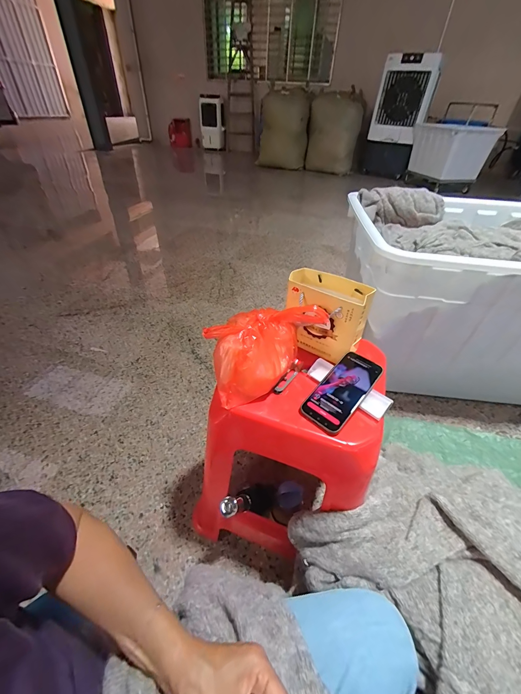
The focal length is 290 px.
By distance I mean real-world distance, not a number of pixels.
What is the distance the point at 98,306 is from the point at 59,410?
63.7 cm

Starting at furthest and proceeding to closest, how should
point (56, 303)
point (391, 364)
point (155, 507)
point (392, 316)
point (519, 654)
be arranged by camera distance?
point (56, 303) → point (391, 364) → point (392, 316) → point (155, 507) → point (519, 654)

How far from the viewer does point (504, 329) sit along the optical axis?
0.872m

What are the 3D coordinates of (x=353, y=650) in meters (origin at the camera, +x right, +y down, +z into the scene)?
(0.121, 0.395, 0.373)

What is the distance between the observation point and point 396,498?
57.1 cm

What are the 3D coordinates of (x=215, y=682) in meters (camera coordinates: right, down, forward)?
(-0.040, 0.298, 0.255)

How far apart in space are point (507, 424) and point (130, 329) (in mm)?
1599

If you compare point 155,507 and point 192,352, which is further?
point 192,352

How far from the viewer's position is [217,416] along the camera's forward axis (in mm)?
547

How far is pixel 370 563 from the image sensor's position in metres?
0.492

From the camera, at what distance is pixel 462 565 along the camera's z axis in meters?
0.482

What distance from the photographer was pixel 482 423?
3.488ft

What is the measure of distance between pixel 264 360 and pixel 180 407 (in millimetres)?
685

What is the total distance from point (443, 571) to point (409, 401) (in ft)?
2.434

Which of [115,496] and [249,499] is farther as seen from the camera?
[115,496]

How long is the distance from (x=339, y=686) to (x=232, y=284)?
1.614 metres

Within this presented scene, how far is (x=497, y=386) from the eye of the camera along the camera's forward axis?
105.0 cm

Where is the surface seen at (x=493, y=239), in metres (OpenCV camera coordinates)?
(0.915, -0.423, 1.129)

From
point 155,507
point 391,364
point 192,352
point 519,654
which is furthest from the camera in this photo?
point 192,352

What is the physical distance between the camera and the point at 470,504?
1.739 feet

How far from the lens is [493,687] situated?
37.6 centimetres

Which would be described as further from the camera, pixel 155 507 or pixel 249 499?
pixel 155 507

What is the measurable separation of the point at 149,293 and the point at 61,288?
1.469 feet
